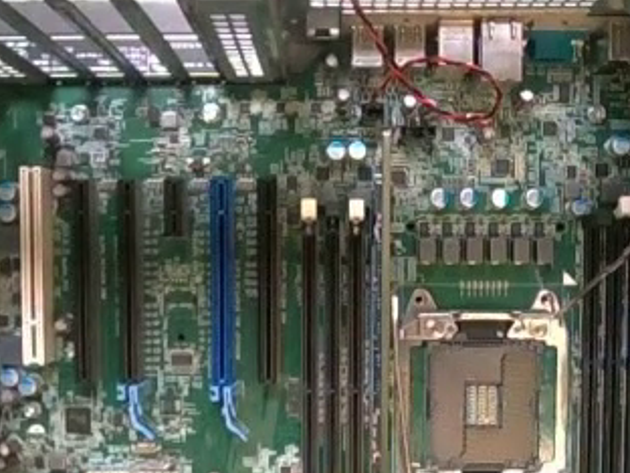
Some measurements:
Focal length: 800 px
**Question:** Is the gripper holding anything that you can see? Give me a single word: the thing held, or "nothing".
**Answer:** Nothing

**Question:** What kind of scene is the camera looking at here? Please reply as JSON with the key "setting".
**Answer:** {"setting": "a close view of a green computer circuit board inside a case"}

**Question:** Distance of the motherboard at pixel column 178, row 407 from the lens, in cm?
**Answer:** Approximately 35.4 centimeters

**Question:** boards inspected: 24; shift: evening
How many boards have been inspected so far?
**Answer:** 24 boards

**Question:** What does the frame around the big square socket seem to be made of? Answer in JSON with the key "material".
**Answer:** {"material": "metal"}

